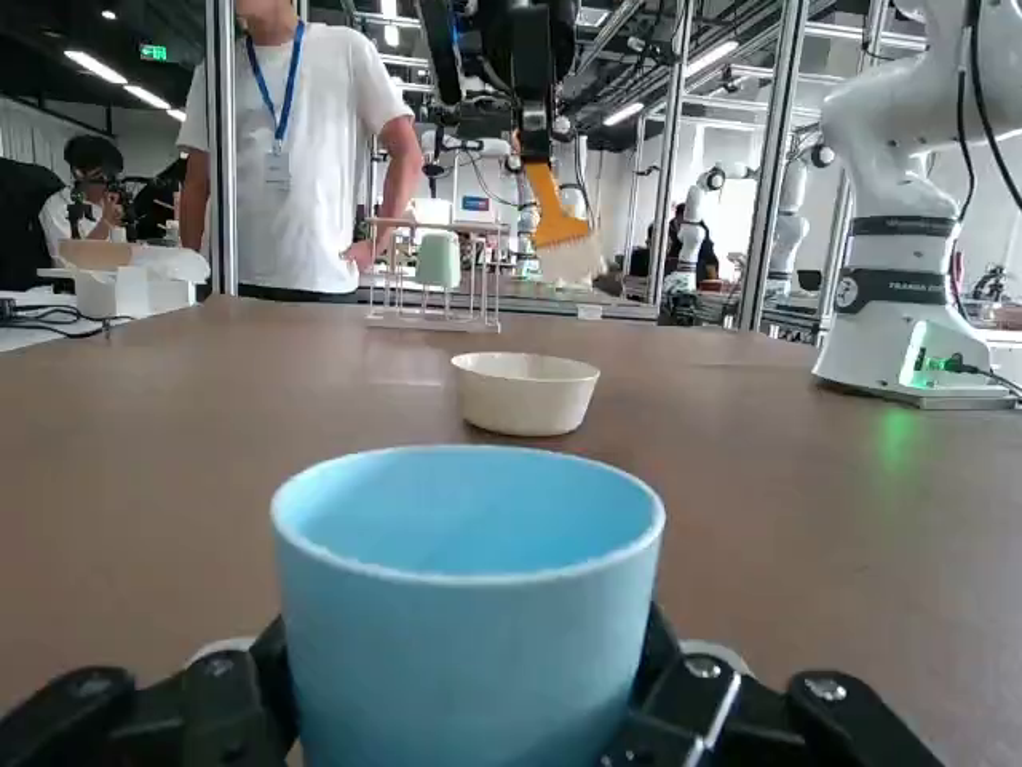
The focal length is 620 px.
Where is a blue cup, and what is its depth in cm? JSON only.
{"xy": [467, 587], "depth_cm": 8.4}
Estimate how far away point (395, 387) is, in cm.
59.6
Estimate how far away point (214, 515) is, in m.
0.298
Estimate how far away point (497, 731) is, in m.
0.091
